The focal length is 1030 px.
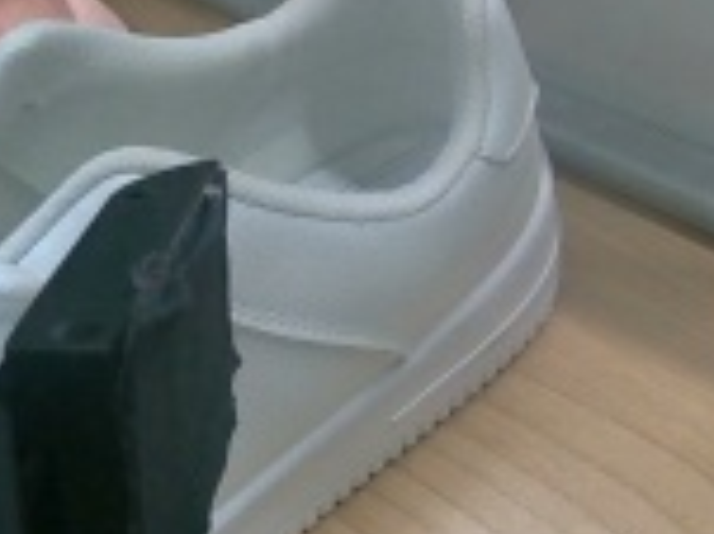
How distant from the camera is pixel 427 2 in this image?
0.22 metres

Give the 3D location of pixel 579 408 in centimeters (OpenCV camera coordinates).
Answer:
(5.5, 3.5, 25.6)

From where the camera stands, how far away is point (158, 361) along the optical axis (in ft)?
0.26

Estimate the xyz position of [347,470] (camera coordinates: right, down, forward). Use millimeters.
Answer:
(-2, 45, 236)

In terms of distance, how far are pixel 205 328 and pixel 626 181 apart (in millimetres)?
227

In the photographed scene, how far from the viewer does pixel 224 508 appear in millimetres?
213

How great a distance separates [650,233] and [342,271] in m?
0.12

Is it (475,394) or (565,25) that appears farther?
(565,25)

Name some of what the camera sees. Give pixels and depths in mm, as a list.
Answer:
- sneaker (309,276): 195 mm

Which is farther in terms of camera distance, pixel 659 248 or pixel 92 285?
pixel 659 248

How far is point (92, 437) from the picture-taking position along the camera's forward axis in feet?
0.24

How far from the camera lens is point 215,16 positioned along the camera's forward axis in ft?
1.23

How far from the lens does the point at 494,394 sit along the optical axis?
261 mm

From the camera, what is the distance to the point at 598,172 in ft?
0.99

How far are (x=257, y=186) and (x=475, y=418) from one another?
0.328 ft

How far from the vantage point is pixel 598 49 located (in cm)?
33.7

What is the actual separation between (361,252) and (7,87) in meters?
0.08

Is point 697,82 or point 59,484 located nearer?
point 59,484
